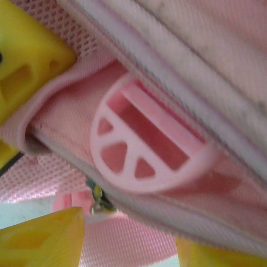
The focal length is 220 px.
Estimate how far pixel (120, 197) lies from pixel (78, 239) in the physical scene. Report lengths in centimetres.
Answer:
That's roughly 3.4 cm.
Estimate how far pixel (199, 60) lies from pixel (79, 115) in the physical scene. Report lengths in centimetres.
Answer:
That's roughly 3.9 cm.
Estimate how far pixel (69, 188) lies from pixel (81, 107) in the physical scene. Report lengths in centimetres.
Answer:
That's roughly 7.9 cm.
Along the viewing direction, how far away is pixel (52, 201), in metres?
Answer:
That's 0.143 m.
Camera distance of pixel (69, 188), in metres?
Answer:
I'd say 0.134 m.
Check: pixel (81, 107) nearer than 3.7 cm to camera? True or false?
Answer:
false
